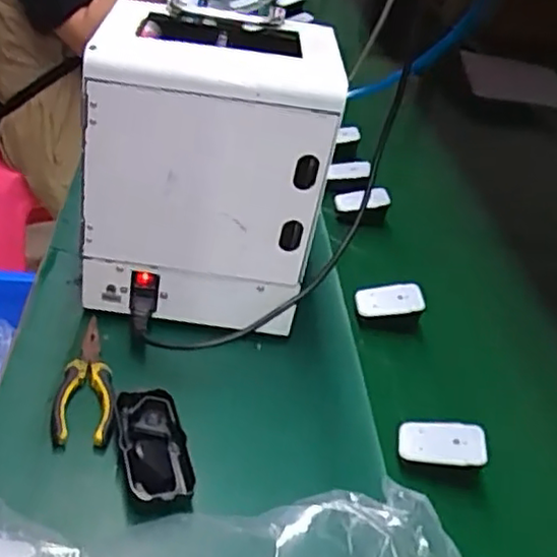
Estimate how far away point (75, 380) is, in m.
0.608
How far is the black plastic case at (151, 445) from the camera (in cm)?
55.5
